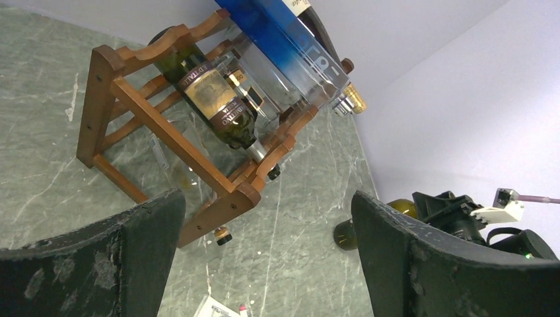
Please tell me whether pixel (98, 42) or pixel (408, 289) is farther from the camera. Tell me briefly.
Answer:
Pixel (98, 42), it's more distant.
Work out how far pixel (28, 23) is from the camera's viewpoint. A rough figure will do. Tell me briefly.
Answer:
Roughly 0.51 meters.
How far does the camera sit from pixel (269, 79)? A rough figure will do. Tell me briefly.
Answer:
Maybe 0.62 meters.
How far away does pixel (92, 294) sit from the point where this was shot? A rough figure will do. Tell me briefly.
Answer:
It's about 0.08 meters away.
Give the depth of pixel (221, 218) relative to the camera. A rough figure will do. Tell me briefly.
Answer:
Pixel (221, 218) sits about 0.37 meters away.
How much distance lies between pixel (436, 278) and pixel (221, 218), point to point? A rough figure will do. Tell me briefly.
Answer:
It comes to 0.32 meters.
